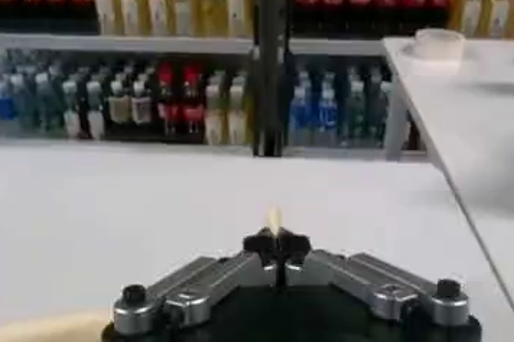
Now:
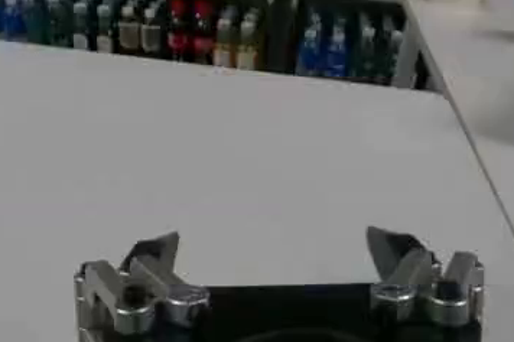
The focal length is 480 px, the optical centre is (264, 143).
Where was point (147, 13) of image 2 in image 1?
[137, 86]
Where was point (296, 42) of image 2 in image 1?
[286, 102]
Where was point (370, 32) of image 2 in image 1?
[359, 86]
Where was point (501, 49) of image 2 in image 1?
[490, 104]
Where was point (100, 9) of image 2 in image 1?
[89, 86]
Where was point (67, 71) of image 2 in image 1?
[47, 176]
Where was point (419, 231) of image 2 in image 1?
hidden
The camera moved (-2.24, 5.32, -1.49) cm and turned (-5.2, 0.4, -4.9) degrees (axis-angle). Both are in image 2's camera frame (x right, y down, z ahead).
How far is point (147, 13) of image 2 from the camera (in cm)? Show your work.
In image 1: (137, 86)
Lens distortion: small
Without the rotation = (137, 86) rotated by (5.2, -0.4, 4.9) degrees = (139, 30)
Shift in y = 30 - 13 = 17 px
Pixels from centre = 30 - 143 = -113 px
Depth = (focal length * move down - pixels from centre * move ahead) / shift = (480 * 5.32 - (-113) * (-1.49)) / 17 = (2553.6 - 168.37) / 17 = 2385.23 / 17 = 140.3 cm
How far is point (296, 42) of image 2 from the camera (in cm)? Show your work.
In image 1: (286, 102)
Lens distortion: small
Without the rotation = (286, 102) rotated by (5.2, -0.4, 4.9) degrees = (288, 60)
Shift in y = 60 - 42 = 18 px
Pixels from centre = 60 - 143 = -83 px
Depth = (focal length * move down - pixels from centre * move ahead) / shift = (480 * 5.32 - (-83) * (-1.49)) / 18 = (2553.6 - 123.67) / 18 = 2429.93 / 18 = 135.0 cm
